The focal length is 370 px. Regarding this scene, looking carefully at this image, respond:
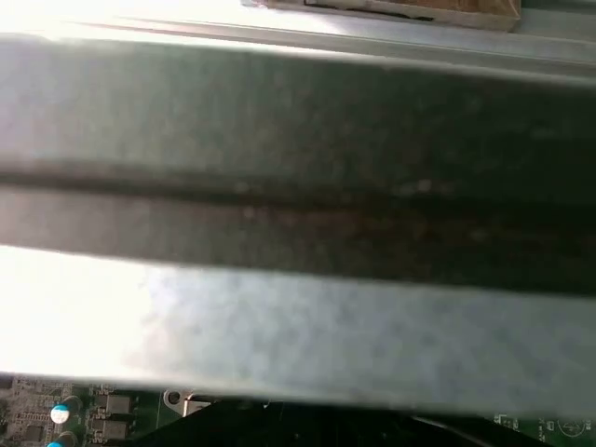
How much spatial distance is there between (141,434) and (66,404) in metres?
0.033

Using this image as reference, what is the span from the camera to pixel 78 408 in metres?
0.159

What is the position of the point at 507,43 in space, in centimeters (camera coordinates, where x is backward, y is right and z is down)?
(-20.9, 12.1, -10.5)

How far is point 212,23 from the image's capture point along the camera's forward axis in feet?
0.672

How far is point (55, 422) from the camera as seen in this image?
151 mm

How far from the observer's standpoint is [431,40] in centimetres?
20.8

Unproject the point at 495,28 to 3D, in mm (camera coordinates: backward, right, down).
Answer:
(-207, 114, -113)

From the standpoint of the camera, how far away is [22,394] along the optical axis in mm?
160

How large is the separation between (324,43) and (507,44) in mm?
105

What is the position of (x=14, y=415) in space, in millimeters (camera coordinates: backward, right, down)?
(-159, -122, 82)

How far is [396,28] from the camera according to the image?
20.8 cm

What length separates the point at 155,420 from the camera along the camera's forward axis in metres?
0.160

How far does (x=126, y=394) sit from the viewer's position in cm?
15.8

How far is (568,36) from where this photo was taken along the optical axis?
21.1 centimetres
